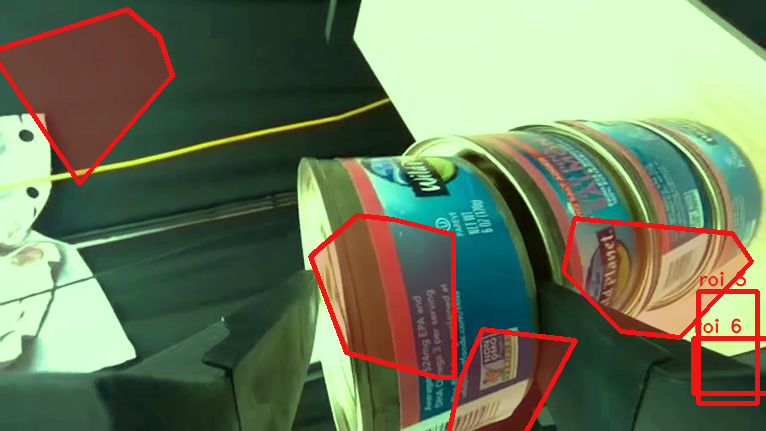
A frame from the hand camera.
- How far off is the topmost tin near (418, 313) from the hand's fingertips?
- It measures 24 mm.
